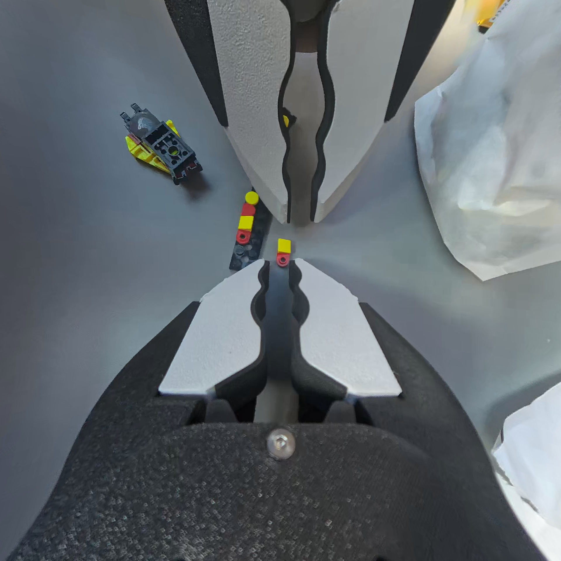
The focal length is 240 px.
The z-distance from the camera to the spot at (7,363) is 12.6 cm.
Measured point to point, the spot at (7,363) and the spot at (87,398) are 4.6 cm apart.
The range from the camera to the spot at (357,418) is 6.2 cm.
Looking through the camera, the spot at (87,398) is about 12.8 cm away.
From the spot at (17,458) to the spot at (61,261) it is 10.4 cm.
The z-distance from the camera to the spot at (17,458) is 12.2 cm.
